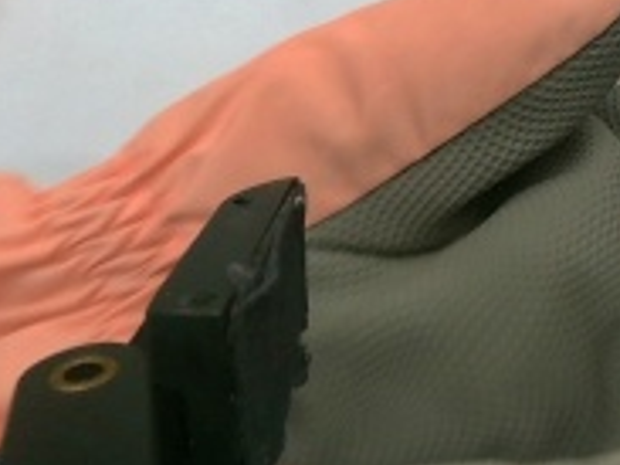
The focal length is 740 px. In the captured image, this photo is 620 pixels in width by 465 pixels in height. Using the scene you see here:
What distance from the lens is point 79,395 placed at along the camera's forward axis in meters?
0.067

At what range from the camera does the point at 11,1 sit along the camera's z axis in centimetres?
24.2

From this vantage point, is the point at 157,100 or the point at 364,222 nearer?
the point at 364,222

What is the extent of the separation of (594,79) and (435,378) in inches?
2.71

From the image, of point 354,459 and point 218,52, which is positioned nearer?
point 354,459

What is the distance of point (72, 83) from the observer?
0.721 feet

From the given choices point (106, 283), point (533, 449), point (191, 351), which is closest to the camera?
point (191, 351)

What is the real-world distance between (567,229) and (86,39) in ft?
0.511

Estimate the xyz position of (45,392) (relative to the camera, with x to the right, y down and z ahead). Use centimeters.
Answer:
(-2.2, 1.3, 6.8)

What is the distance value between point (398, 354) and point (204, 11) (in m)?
0.133

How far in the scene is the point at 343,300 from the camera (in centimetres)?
14.9

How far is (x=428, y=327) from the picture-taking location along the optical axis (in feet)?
0.449

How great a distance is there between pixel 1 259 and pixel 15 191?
0.071 feet

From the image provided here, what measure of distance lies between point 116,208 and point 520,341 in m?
0.102

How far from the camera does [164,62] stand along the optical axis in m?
0.217

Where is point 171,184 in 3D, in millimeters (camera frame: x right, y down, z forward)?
(-32, -11, 180)

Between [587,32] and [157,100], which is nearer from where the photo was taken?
[587,32]

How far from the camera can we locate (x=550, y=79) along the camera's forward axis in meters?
0.145

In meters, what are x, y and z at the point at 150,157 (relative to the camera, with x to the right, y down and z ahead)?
(-0.037, -0.018, 0.184)

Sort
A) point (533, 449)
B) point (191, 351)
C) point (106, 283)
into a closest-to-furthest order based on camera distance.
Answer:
point (191, 351)
point (533, 449)
point (106, 283)

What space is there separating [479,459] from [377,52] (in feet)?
0.283

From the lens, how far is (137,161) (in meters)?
0.186

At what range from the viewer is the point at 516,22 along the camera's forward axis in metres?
0.146
